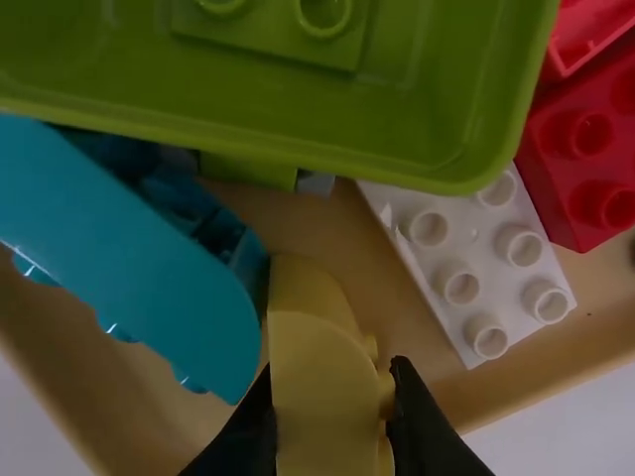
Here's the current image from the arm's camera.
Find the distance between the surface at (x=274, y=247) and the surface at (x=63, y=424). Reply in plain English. The distance from the surface at (x=274, y=247) to the surface at (x=63, y=424) is 67 mm.
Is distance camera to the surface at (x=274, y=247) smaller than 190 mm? yes
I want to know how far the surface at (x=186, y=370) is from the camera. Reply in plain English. The depth at the surface at (x=186, y=370) is 64 mm.
